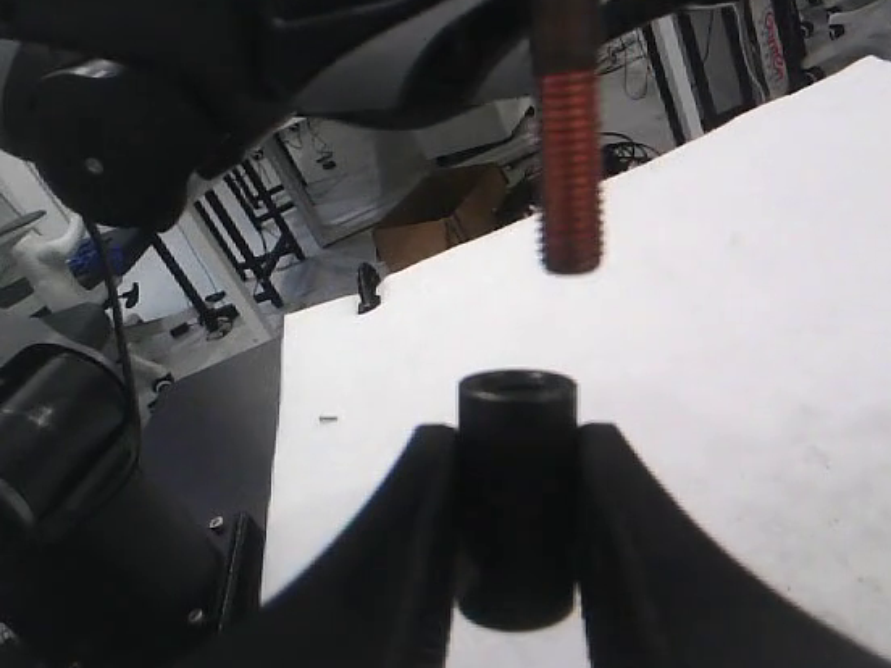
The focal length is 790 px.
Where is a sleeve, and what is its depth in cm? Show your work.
Pixel: (518, 539)
Opposite edges: (518, 370), (518, 631)
Apparent size = 631 - 370 = 261 px
Physical size ~ 3.5 cm
Distance = focal length * physical size / apparent size = 790 * 3.5 / 261 = 10.6 cm
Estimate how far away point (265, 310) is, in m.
2.605
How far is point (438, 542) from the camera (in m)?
0.090
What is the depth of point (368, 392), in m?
0.573
